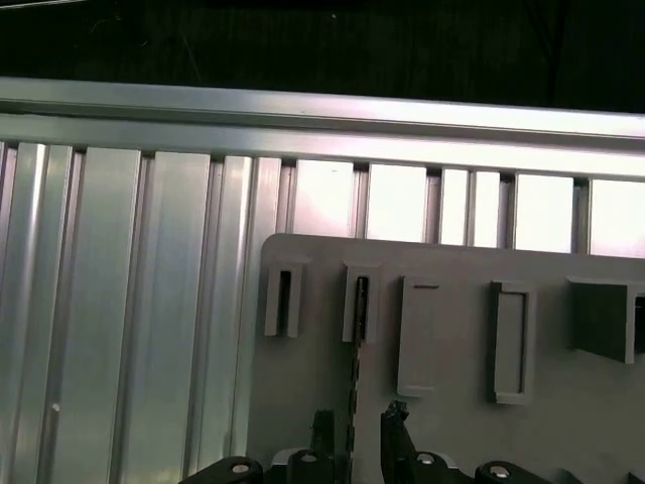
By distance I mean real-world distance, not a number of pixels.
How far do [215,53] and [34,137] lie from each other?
0.906 metres

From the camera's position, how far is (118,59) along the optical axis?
1.010 m

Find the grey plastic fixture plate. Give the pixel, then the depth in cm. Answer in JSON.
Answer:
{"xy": [453, 424], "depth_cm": 20.4}

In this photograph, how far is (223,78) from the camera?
1.003 meters

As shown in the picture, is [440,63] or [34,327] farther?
[440,63]

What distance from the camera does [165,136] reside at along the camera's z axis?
218 millimetres

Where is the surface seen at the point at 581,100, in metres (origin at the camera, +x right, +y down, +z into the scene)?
(0.649, -0.367, 0.986)

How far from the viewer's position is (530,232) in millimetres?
214

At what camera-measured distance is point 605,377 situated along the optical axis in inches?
8.06

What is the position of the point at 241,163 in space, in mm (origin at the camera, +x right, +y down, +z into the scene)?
(-43, -45, 217)

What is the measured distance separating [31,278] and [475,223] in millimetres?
242

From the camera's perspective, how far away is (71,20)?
101.5cm

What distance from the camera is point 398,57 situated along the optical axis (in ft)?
3.282

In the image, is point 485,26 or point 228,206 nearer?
point 228,206

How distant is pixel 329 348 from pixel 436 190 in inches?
4.03

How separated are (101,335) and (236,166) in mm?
116

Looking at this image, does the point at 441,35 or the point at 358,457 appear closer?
the point at 358,457

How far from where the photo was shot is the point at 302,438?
0.672 feet
